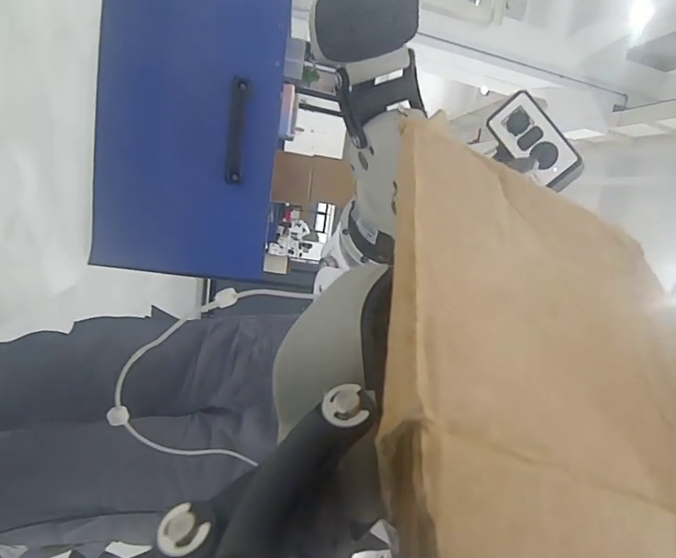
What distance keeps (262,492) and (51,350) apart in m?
0.846

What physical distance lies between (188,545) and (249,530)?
10 millimetres

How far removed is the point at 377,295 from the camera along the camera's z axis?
109mm

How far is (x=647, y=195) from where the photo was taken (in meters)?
5.224

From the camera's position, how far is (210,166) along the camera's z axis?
0.633 m

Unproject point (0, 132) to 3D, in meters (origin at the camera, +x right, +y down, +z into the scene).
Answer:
(-0.249, -0.108, 0.358)

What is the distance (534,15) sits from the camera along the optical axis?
5.859 meters

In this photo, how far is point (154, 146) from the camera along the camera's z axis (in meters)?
0.609

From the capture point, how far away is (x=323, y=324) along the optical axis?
111 mm

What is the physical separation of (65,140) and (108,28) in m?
0.205

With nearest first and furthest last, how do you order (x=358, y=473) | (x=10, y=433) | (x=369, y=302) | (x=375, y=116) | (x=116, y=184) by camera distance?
(x=358, y=473)
(x=369, y=302)
(x=375, y=116)
(x=116, y=184)
(x=10, y=433)

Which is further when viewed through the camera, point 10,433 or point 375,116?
point 10,433

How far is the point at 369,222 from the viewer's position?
0.299m

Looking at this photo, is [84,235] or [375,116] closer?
[375,116]

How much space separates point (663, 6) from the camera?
13.763ft

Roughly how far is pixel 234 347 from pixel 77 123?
17.37 inches

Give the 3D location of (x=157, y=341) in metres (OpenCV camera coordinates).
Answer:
(-0.315, 0.111, 0.817)

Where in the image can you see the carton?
(571, 395)
